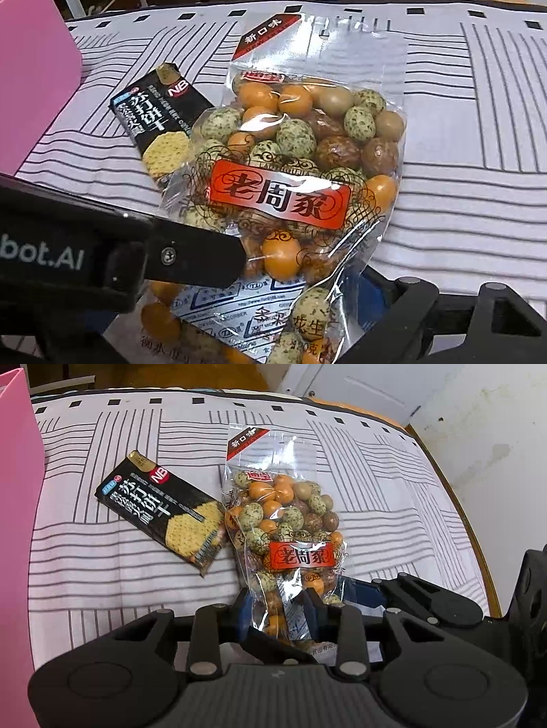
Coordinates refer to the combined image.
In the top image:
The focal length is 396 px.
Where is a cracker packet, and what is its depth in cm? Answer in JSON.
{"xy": [164, 123], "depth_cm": 24.2}
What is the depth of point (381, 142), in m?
0.158
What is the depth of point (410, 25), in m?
0.281
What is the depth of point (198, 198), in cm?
15.3
